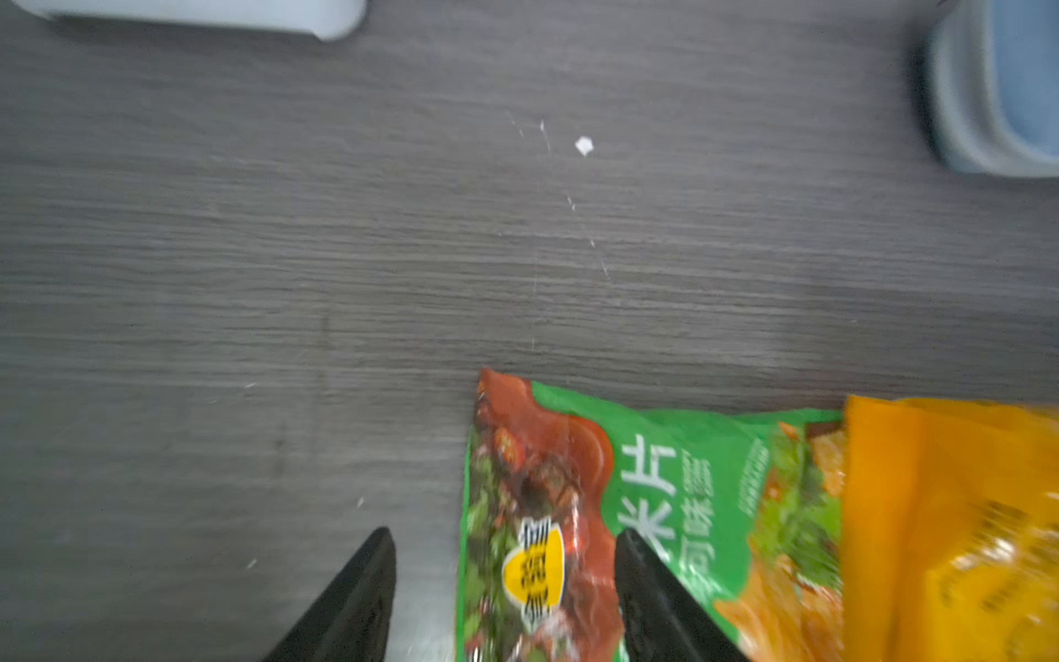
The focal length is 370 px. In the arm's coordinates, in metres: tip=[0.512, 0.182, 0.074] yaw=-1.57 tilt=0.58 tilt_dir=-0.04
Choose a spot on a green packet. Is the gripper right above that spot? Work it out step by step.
Green packet: pixel (659, 476)
Spot straight below the gripper: (500, 483)
Offset right in the picture ≈ 0.049 m
Offset up in the picture ≈ 0.010 m
Picture right, in the arm's axes = (cos(yaw), sin(yaw)) = (cos(-1.57), sin(-1.57)) = (0.001, -1.000)
Picture up, in the arm's axes = (-sin(yaw), cos(yaw)) = (1.000, 0.001)
Move = offset right × picture right + offset up × picture up = 0.049 × (0.001, -1.000) + 0.010 × (1.000, 0.001) = (0.010, -0.049) m
Goal = tip + move = (0.512, 0.182) + (0.010, -0.049) = (0.522, 0.133) m
Length of the move = √(0.010² + (-0.049)²) = 0.050 m
Lined up (within 0.02 m)? 0.050 ≥ 0.02, so no
